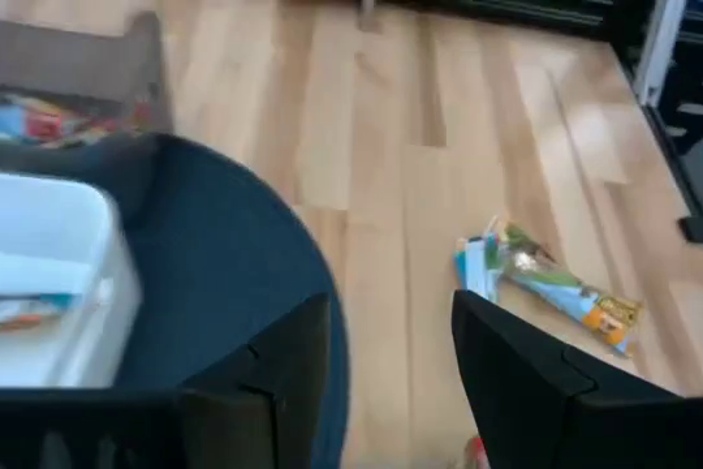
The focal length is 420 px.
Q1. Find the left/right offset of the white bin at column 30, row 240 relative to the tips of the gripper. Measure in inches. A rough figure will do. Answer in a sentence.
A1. Laterally, the white bin at column 30, row 240 lies away from the gripper tips by 8in to the left.

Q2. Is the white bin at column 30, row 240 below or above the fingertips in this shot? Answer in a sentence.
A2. In the shot, the white bin at column 30, row 240 is above the fingertips.

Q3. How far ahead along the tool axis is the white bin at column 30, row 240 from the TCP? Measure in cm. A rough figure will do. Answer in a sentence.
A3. Along where the gripper points, the separation between its tips and the white bin at column 30, row 240 is 13cm.

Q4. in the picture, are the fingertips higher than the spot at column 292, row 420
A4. Yes.

